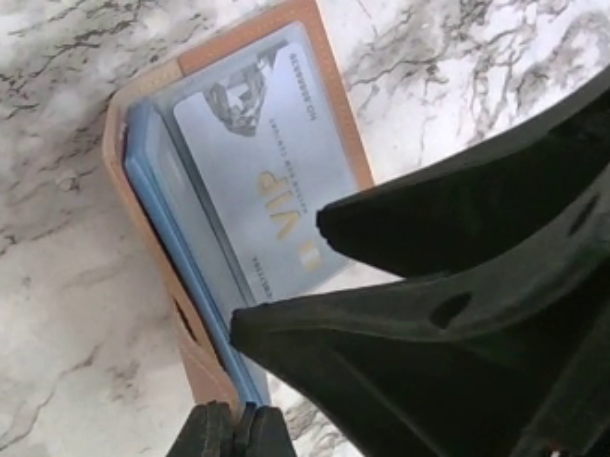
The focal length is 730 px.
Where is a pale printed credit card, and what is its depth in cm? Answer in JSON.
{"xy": [261, 137], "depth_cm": 25.6}
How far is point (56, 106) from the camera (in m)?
0.223
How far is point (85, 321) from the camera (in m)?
0.247
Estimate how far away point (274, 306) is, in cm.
18.1
